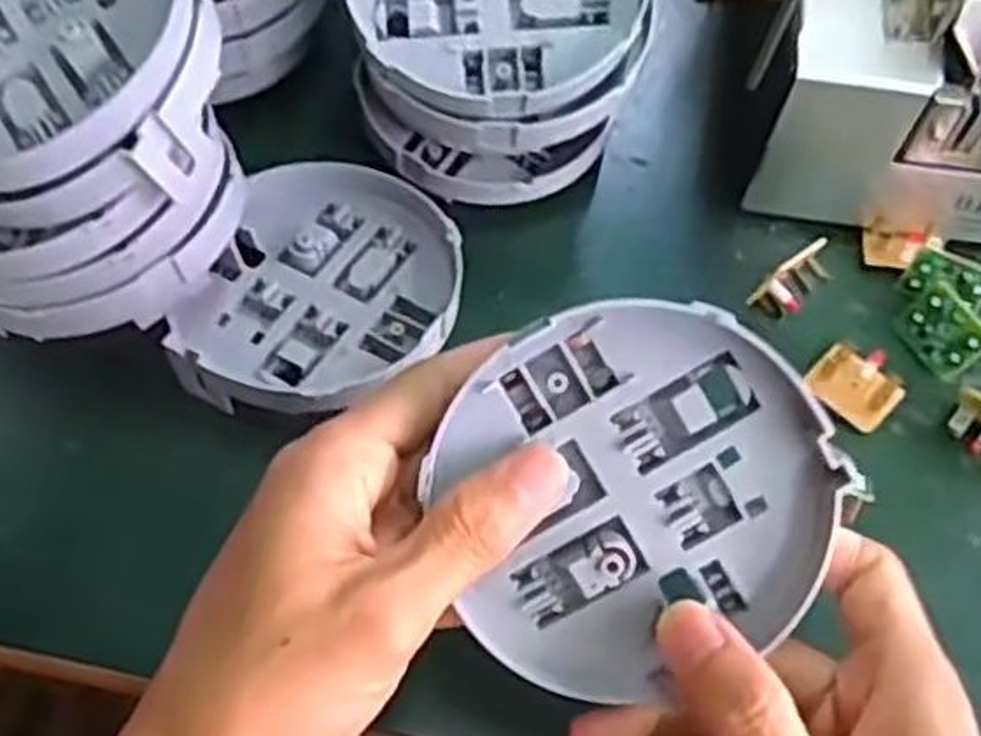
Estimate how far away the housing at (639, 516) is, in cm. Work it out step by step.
Endpoints: (415, 488), (858, 486)
Actual size ≈ 11.8 cm
Apparent size = sqrt((858 - 415)^2 + (488 - 486)^2) = 443 px
Focal length ≈ 1040 px
Depth = focal length * actual size / apparent size = 1040 * 11.8 / 443 = 27.7 cm
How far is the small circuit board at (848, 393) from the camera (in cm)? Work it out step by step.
Endpoints: (822, 354), (888, 418)
Actual size ≈ 3.4 cm
Apparent size = sqrt((888 - 822)^2 + (418 - 354)^2) = 92 px
Depth = focal length * actual size / apparent size = 1040 * 3.4 / 92 = 38.4 cm
